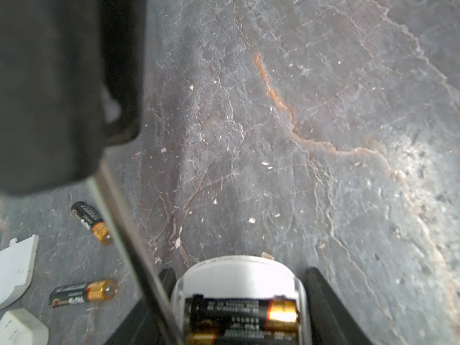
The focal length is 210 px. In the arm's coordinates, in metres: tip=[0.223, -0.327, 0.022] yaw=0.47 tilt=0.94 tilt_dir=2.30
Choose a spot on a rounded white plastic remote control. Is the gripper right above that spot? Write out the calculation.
Rounded white plastic remote control: pixel (237, 273)
Spot straight below the gripper: (237, 284)
Error right in the image ≈ 0.002 m
Error up in the image ≈ 0.004 m
Image right, in the arm's axes = (cos(yaw), sin(yaw)) = (cos(0.47), sin(0.47)) = (0.892, 0.453)
Image up, in the arm's axes = (-sin(yaw), cos(yaw)) = (-0.453, 0.892)
Move = error right × image right + error up × image up = 0.002 × (0.892, 0.453) + 0.004 × (-0.453, 0.892) = (0.000, 0.004) m
Goal = tip + move = (0.223, -0.327) + (0.000, 0.004) = (0.223, -0.323) m
Distance to move = √(0.000² + 0.004²) = 0.004 m
Lined up (within 0.02 m)? 0.004 < 0.02, so yes
